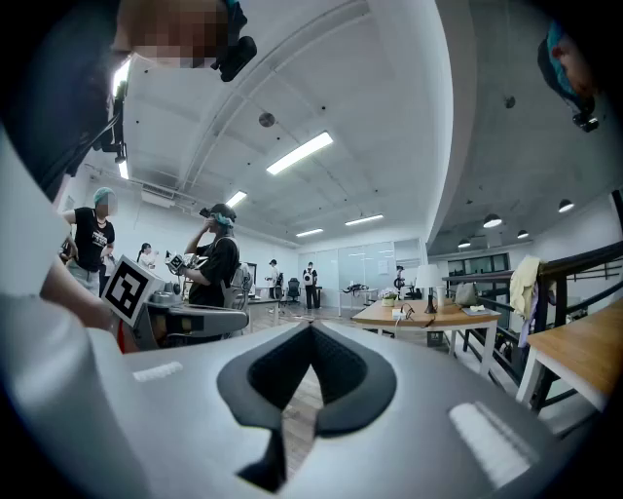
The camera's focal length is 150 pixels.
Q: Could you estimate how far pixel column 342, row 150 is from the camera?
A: 2.81 m.
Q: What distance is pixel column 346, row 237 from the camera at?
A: 5.77 m.
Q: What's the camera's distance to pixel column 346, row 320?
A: 3.53 m.
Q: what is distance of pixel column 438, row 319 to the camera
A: 0.70 m.
